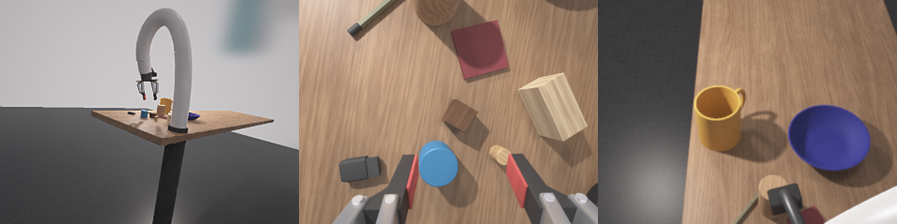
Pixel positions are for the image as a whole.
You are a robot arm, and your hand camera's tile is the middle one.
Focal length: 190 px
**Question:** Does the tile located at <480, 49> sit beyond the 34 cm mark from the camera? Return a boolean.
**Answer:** false

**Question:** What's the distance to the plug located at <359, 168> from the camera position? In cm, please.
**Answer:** 20.3 cm

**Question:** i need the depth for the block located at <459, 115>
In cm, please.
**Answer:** 20.3 cm

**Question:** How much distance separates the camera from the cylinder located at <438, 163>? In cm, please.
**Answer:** 19.0 cm

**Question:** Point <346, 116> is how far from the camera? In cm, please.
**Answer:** 21.1 cm

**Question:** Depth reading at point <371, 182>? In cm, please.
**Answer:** 21.9 cm

